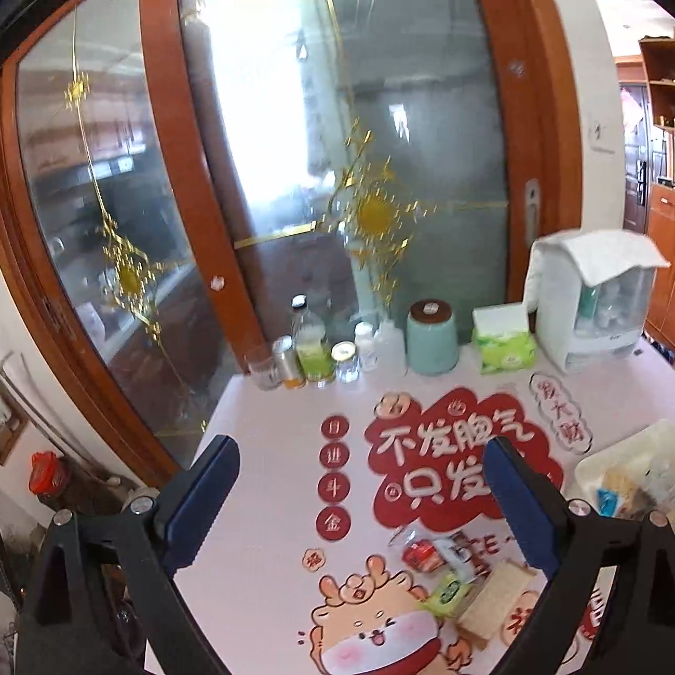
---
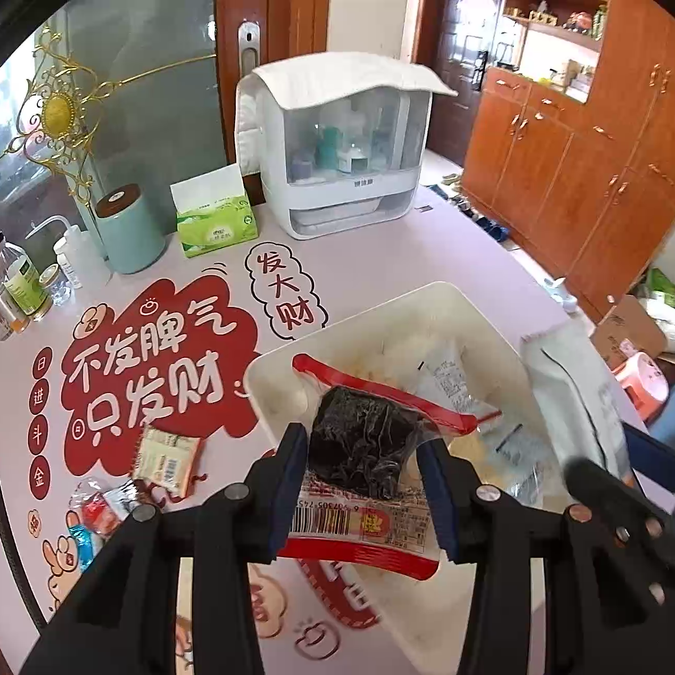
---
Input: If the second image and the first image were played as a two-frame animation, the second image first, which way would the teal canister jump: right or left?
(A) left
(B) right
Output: (B)
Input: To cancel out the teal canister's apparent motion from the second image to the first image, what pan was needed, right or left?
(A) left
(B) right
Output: (B)
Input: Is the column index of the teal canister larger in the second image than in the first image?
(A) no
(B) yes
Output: (A)
